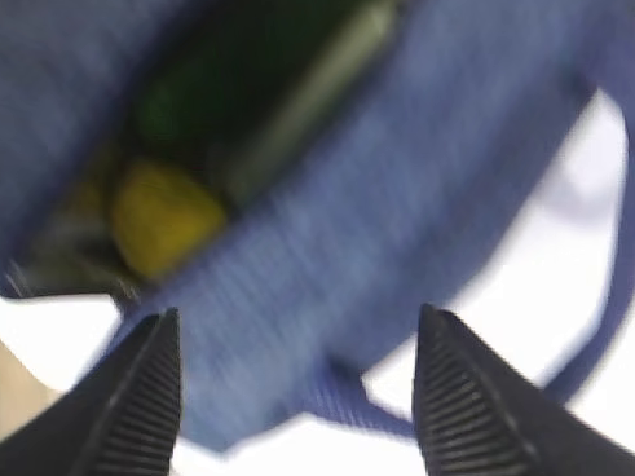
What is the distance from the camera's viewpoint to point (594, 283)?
320 mm

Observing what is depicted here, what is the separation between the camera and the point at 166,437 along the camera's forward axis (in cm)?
11.0

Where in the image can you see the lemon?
(161,216)

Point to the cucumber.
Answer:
[230, 78]

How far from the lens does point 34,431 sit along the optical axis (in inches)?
3.13

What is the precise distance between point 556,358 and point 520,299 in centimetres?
3.3

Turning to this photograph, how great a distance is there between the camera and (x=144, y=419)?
9.6 centimetres

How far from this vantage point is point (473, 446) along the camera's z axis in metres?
0.089

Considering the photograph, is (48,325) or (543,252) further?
(48,325)

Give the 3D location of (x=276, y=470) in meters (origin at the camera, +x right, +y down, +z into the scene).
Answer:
(-0.024, 0.134, 0.371)

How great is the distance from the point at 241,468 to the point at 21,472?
1.085 feet

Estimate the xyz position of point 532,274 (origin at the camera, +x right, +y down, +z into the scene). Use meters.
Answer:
(0.110, 0.019, 0.332)

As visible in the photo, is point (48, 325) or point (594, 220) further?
point (48, 325)

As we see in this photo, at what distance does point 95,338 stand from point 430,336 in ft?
1.266

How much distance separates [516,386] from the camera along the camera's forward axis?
0.299 feet

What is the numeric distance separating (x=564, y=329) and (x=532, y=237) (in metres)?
0.049

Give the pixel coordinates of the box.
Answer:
(316, 83)

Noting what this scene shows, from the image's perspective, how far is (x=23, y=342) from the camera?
0.475 meters

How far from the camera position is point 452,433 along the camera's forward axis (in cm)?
9.8
